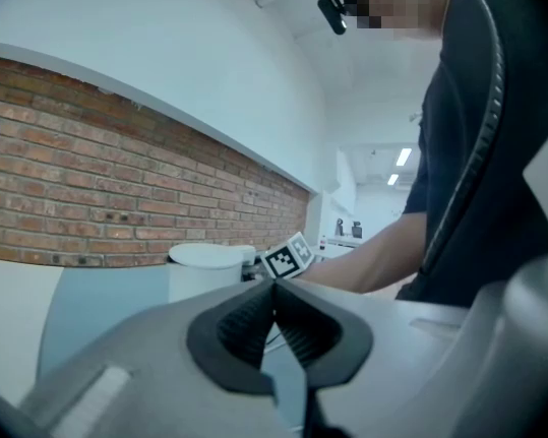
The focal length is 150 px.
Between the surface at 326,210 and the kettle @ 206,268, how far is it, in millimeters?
Roughly 2060mm.
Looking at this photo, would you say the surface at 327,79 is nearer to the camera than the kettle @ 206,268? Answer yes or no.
no
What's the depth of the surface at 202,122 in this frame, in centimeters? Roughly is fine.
Estimated at 55cm.
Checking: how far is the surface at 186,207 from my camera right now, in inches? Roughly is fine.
The camera is 27in from the surface at 186,207.
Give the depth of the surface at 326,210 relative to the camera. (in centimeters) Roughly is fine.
It's about 209cm away.
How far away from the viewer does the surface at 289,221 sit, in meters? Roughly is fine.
1.63m from the camera.
